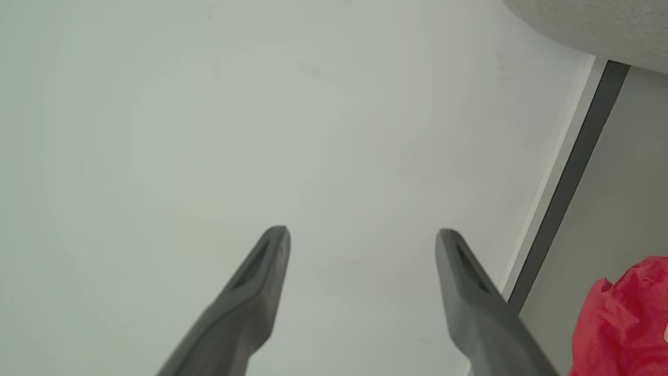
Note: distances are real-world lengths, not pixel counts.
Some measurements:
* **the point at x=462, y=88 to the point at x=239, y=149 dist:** 348 millimetres
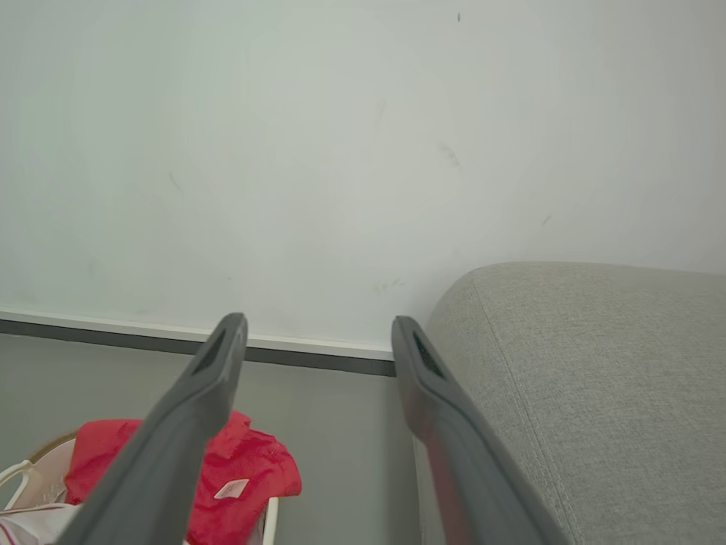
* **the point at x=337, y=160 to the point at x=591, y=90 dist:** 344 millimetres
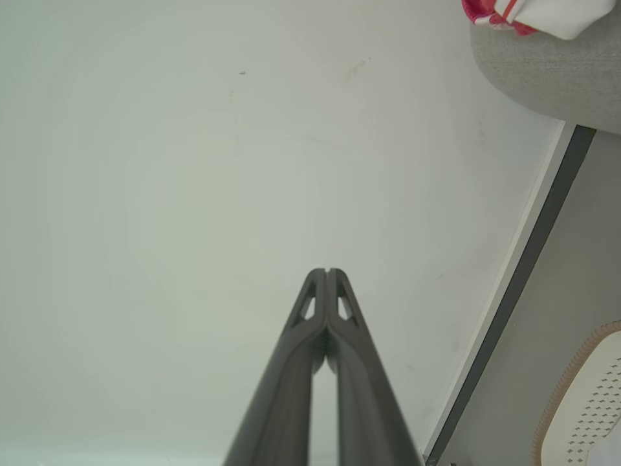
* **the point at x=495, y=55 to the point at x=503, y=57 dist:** 14 millimetres
